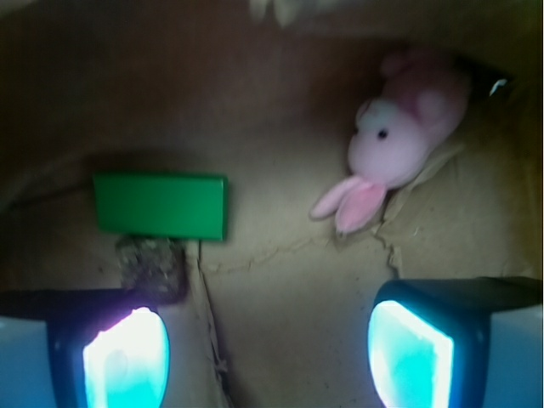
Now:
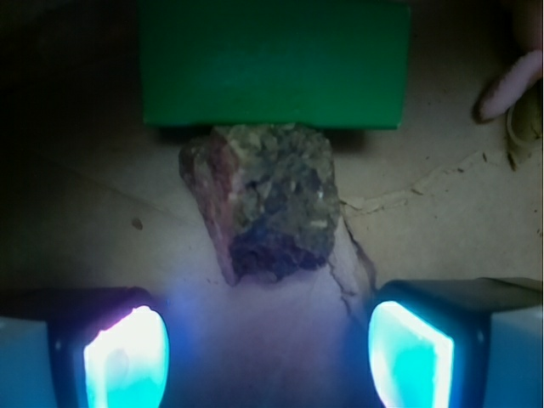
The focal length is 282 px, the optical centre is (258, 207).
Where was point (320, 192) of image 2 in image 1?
[165, 275]
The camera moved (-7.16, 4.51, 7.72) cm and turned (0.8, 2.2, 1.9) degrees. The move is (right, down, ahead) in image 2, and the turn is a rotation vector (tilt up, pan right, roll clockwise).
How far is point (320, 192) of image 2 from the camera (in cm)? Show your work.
In image 1: (165, 275)
Lens distortion: small
Corrected for the turn = (165, 275) rotated by (-0.8, -2.2, -1.9) degrees = (155, 283)
Shift in x = 155 - 320 = -165 px
Pixels from centre = 155 - 258 = -103 px
Depth = (focal length * move right - pixels from centre * move ahead) / shift = (282 * (-7.16) - (-103) * 7.72) / (-165) = (-2019.12 - (-795.16)) / (-165) = -1223.96 / (-165) = 7.4 cm
